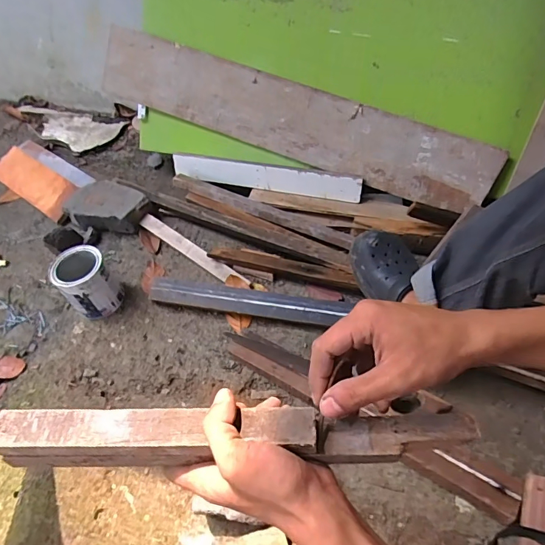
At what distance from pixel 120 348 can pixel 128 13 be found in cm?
95.6

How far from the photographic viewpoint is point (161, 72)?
39.96 inches

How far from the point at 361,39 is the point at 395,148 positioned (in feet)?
0.837

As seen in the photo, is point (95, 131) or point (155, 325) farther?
point (95, 131)

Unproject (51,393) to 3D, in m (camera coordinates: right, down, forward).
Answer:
(-0.435, 0.239, 0.808)

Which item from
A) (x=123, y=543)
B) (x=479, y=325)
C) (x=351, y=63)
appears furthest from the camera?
(x=351, y=63)

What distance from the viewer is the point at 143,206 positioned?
1.032m

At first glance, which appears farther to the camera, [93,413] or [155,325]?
[155,325]

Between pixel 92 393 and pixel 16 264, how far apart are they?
0.435 m

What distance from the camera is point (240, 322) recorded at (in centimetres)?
88.8

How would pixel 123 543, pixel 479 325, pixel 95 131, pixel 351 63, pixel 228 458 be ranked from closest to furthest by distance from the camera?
pixel 228 458, pixel 479 325, pixel 123 543, pixel 351 63, pixel 95 131

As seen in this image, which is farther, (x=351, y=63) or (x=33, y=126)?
(x=33, y=126)

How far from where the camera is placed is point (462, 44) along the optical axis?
3.073 feet

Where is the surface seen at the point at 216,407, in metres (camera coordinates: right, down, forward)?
(-0.040, 0.096, 0.291)

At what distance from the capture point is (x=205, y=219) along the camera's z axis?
3.336 ft

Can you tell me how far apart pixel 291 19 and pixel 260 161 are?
1.064 feet

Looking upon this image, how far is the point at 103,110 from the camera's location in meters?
1.390

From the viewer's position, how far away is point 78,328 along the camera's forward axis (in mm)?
906

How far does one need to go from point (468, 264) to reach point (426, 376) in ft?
1.291

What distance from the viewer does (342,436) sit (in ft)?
1.026

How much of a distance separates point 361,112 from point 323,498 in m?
0.878

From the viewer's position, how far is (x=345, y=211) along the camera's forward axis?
100.7 centimetres

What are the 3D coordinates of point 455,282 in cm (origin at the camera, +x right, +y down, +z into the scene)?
(28.2, 1.5, 63.1)
